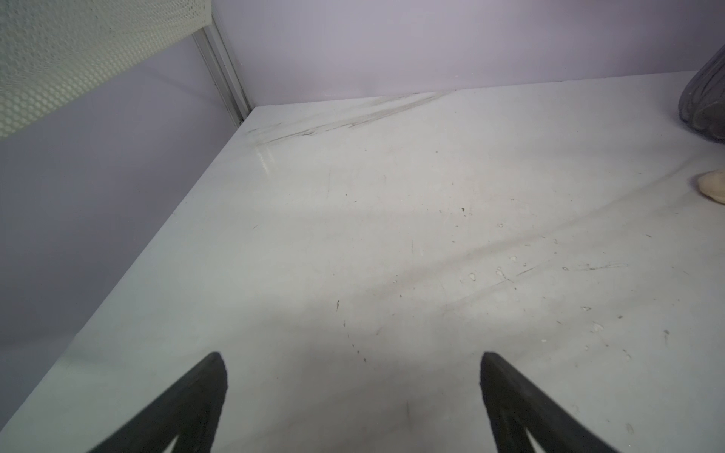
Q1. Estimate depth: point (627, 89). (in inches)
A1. About 11.6 in.

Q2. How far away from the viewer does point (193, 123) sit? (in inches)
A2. I'd say 12.6 in.

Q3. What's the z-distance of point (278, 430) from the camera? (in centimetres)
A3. 13.8 cm.

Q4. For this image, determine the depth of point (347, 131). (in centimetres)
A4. Its depth is about 32.7 cm.

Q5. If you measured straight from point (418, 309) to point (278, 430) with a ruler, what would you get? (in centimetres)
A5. My estimate is 10.3 cm.

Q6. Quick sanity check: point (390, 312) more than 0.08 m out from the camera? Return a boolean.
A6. true

